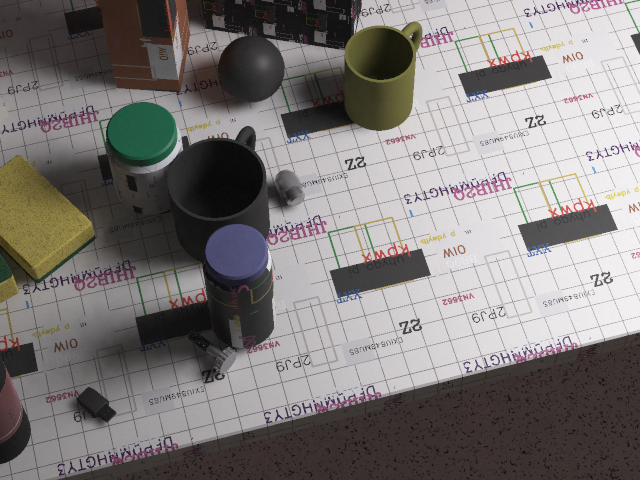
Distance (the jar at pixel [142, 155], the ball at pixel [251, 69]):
0.16 metres.
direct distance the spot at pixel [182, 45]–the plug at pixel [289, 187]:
0.20 metres.
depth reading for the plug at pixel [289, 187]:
1.45 metres.
